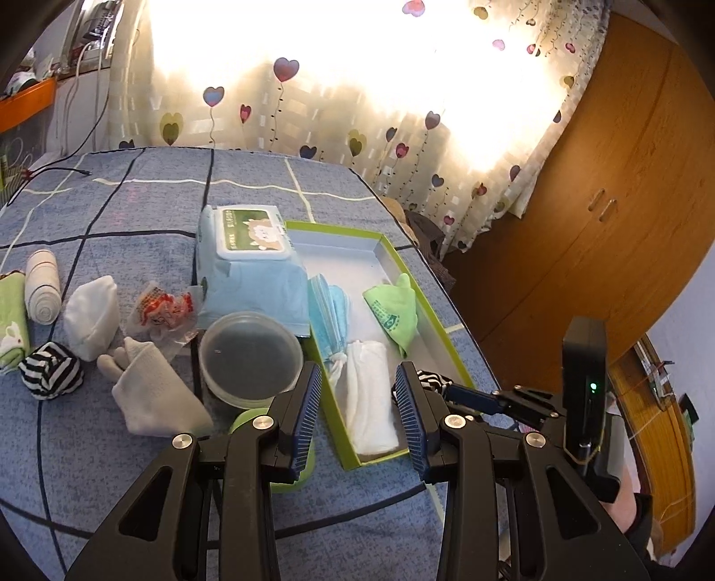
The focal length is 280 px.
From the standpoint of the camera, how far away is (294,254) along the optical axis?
0.236m

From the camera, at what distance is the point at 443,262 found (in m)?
1.174

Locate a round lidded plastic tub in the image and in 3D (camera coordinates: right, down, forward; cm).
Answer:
[250,357], at (-6.9, 3.8, 16.9)

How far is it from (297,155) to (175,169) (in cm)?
32.5

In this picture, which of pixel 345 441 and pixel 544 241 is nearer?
pixel 345 441

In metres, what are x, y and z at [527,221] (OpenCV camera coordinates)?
(0.638, -0.293, 0.849)

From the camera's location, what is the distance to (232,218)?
23.8cm

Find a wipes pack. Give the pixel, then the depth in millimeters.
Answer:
[250,263], 204 millimeters

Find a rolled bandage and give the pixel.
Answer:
(42, 285)

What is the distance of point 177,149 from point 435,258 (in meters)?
0.913

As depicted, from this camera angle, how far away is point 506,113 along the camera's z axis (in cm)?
65.0

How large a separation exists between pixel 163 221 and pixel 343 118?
0.524 metres

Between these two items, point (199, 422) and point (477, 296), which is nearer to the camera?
point (199, 422)

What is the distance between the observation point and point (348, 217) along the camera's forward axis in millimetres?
454

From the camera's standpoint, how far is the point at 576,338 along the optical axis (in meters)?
0.112

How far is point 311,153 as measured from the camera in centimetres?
62.6

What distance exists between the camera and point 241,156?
476 millimetres

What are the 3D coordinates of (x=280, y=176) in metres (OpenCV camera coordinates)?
(-0.144, -0.236, 0.476)

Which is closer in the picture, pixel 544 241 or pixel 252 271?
pixel 252 271

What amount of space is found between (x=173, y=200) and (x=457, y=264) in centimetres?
105.6

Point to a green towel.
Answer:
[10, 313]

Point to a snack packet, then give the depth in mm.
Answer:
(163, 311), 187 mm
